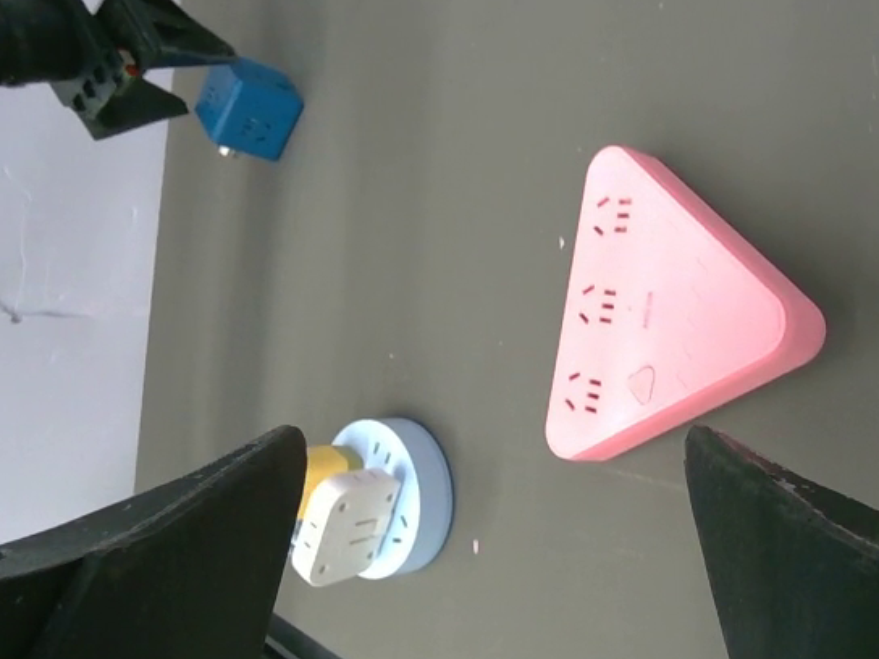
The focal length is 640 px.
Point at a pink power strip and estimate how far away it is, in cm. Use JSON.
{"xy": [681, 322], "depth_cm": 25.7}
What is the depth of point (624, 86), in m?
0.331
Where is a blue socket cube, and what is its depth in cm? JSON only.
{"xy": [249, 105], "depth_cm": 51.0}
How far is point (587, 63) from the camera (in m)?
0.348
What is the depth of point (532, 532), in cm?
35.4
